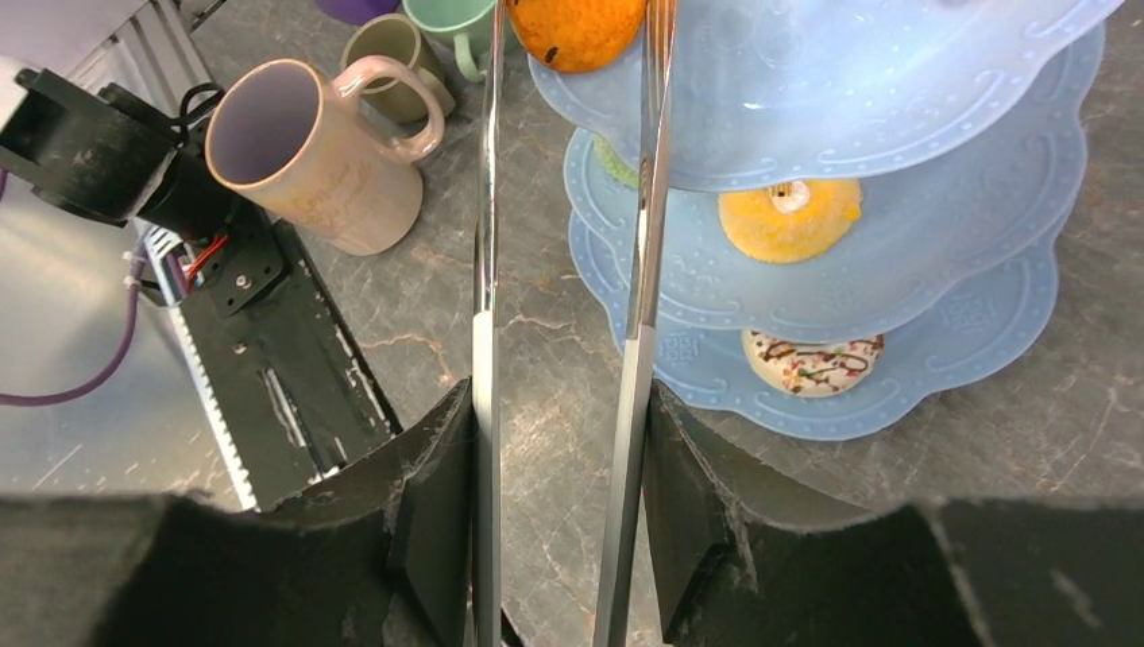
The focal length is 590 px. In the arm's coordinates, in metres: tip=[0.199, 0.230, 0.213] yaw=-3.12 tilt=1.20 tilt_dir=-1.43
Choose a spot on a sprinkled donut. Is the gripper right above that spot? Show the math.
Sprinkled donut: pixel (808, 370)
Where the gripper would land: (669, 452)
Offset right in the picture ≈ 0.076 m
Offset up in the picture ≈ 0.034 m
Picture right, in the arm's axes = (cos(yaw), sin(yaw)) = (cos(-3.12), sin(-3.12)) = (-1.000, -0.022)
Picture up, in the arm's axes = (-sin(yaw), cos(yaw)) = (0.022, -1.000)
Move = offset right * picture right + offset up * picture up = 0.076 * (-1.000, -0.022) + 0.034 * (0.022, -1.000) = (-0.075, -0.036) m
Target = tip + move = (0.199, 0.230) + (-0.075, -0.036) = (0.124, 0.194) m
Distance to move = sqrt((-0.075)^2 + (-0.036)^2) = 0.083 m
Lined up (within 0.02 m)? 0.083 >= 0.02, so no
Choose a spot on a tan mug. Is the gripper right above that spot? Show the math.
Tan mug: pixel (300, 155)
Where the gripper would land: (669, 452)
Offset right in the picture ≈ -0.183 m
Offset up in the picture ≈ 0.159 m
Picture right, in the arm's axes = (cos(yaw), sin(yaw)) = (cos(-3.12), sin(-3.12)) = (-1.000, -0.022)
Picture up, in the arm's axes = (-sin(yaw), cos(yaw)) = (0.022, -1.000)
Move = offset right * picture right + offset up * picture up = -0.183 * (-1.000, -0.022) + 0.159 * (0.022, -1.000) = (0.186, -0.155) m
Target = tip + move = (0.199, 0.230) + (0.186, -0.155) = (0.385, 0.075) m
Distance to move = sqrt(0.186^2 + (-0.155)^2) = 0.242 m
Lined up (within 0.02 m)? 0.242 >= 0.02, so no
